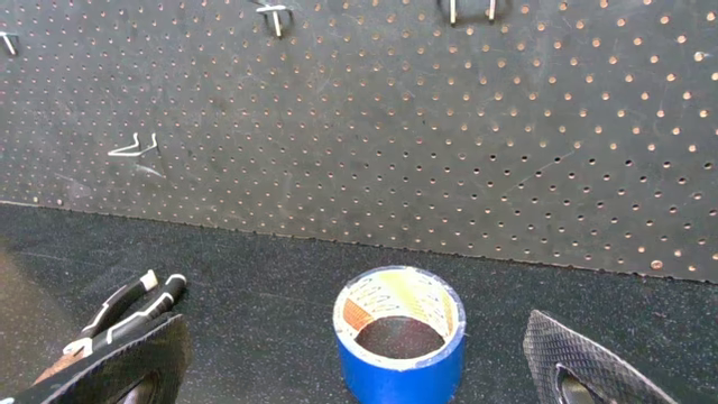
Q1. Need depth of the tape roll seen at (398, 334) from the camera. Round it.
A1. approx. 12 in

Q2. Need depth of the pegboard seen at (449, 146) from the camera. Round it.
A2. approx. 13 in

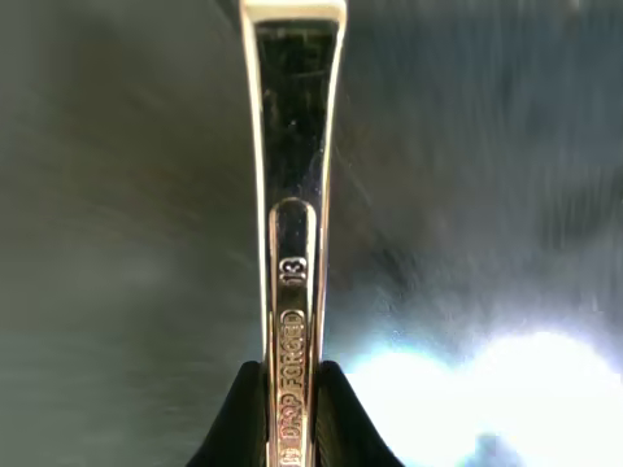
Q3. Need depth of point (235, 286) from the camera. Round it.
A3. approx. 11 in

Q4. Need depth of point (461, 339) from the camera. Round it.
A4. approx. 10 in

